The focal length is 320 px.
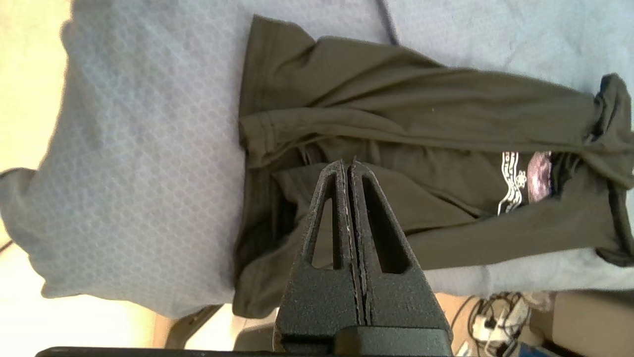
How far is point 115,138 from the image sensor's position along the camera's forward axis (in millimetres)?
227

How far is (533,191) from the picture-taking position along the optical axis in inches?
16.08

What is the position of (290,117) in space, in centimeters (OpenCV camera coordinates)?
(-1.9, -5.0, 24.2)

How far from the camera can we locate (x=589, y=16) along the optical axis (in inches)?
19.24

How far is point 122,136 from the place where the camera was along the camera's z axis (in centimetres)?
22.8

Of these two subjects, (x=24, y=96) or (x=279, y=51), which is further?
(x=24, y=96)

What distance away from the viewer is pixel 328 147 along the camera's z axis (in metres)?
0.27

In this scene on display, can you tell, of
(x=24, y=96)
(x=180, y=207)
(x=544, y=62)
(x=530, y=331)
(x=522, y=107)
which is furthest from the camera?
(x=530, y=331)

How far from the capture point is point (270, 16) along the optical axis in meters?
0.26

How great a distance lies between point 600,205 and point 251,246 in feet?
1.54

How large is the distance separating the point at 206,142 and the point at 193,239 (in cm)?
7.6

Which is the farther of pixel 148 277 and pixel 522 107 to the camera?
pixel 522 107

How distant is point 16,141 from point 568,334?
163.5 centimetres

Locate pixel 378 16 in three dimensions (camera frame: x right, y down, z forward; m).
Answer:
(0.060, -0.164, 0.314)

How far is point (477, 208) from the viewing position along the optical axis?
0.35 meters

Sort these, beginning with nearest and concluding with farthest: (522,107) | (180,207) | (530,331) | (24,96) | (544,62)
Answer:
(180,207) < (522,107) < (544,62) < (24,96) < (530,331)

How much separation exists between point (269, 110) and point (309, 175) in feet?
0.19

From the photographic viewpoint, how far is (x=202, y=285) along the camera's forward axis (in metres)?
0.28

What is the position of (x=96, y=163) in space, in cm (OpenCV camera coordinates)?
(-15.6, -1.5, 22.9)

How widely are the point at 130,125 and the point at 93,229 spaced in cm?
8.1

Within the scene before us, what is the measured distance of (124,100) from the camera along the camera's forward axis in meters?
0.23

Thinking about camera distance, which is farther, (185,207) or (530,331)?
(530,331)

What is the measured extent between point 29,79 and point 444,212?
2.634 feet
